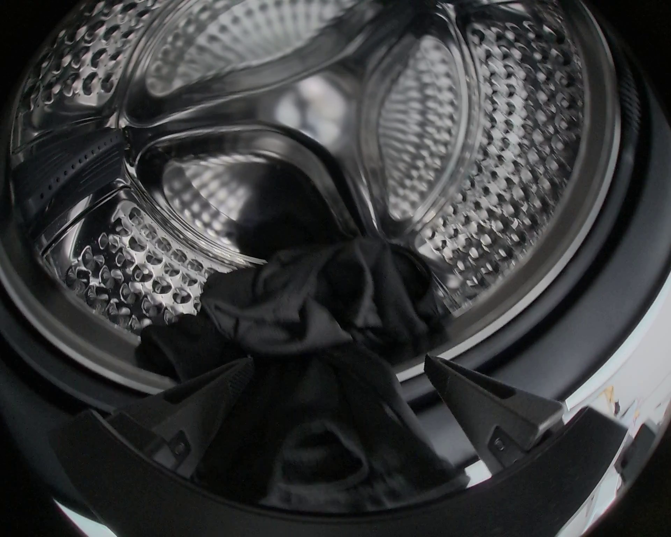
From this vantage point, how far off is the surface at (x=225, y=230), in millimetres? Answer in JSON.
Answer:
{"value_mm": 251}
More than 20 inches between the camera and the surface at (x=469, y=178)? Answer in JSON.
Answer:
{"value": false}
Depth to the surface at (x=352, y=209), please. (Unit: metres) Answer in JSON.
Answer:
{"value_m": 0.245}
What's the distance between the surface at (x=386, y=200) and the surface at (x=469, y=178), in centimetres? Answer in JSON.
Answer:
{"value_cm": 14.5}
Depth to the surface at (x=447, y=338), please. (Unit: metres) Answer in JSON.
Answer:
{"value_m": 0.118}
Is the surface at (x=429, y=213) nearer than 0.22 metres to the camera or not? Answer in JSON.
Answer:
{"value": false}
